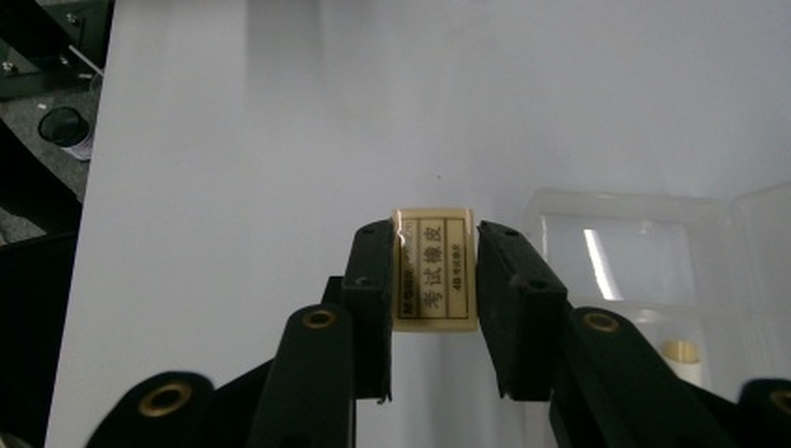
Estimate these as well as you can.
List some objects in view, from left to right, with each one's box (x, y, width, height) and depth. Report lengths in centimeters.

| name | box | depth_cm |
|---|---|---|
| black cup | [37, 106, 53, 41] | 94.9 |
| clear plastic box | [526, 183, 265, 216] | 16.3 |
| white cylindrical object | [660, 340, 41, 46] | 14.0 |

